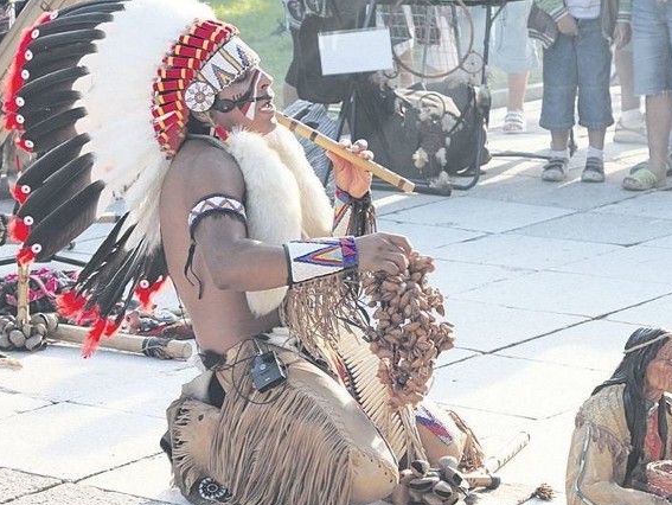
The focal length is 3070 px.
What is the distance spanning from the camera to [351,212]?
9.23 m

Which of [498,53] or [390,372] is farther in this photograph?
[498,53]

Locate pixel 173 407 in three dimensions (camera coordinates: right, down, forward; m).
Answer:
(-0.47, 0.45, 8.88)

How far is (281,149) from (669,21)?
8.95m

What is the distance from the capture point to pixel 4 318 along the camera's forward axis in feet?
41.3

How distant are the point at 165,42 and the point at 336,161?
0.79 metres

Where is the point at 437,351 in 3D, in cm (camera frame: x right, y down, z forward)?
(28, 27, 834)

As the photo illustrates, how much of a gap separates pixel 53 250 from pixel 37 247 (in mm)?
65

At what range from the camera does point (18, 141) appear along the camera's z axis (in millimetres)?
9064

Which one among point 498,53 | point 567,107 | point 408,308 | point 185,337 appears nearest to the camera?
point 408,308

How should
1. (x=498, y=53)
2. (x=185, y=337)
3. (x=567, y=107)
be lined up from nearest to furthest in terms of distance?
(x=185, y=337) < (x=567, y=107) < (x=498, y=53)

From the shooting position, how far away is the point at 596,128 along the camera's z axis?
1880 centimetres

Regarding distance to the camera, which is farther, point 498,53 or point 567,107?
point 498,53

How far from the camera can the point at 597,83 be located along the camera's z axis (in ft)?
61.5

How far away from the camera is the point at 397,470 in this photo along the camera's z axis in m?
8.43

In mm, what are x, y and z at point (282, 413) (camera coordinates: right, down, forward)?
(-147, 441, 8428)

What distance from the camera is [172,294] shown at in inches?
557

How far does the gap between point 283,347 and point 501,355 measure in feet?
10.4

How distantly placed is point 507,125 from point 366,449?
1480 cm

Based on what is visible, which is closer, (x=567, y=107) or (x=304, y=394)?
(x=304, y=394)

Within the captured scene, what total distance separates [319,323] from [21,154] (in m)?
7.60

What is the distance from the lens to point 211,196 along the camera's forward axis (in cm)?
836

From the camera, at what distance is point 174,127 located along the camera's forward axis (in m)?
8.70
